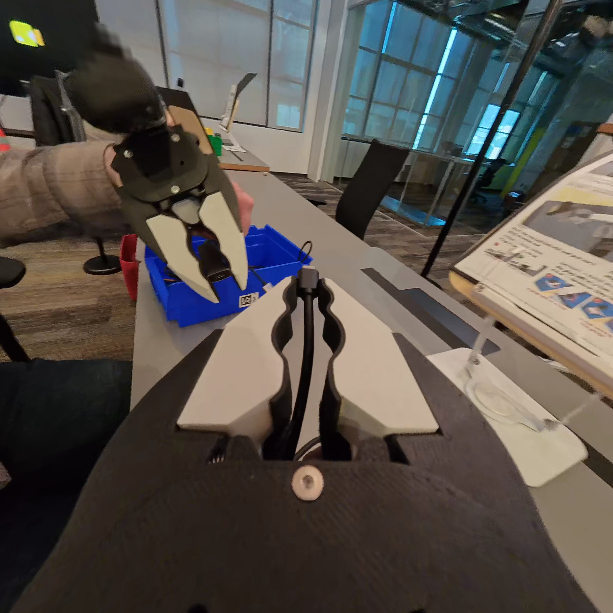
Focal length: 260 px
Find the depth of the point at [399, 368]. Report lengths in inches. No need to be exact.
3 inches.
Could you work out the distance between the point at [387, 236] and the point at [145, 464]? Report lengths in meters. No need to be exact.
3.39 meters.
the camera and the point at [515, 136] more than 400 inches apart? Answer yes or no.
No.
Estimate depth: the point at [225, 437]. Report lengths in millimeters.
62 millimeters.
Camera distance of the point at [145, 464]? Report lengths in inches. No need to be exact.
2 inches.
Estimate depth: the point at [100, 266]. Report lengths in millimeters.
1714 millimeters.
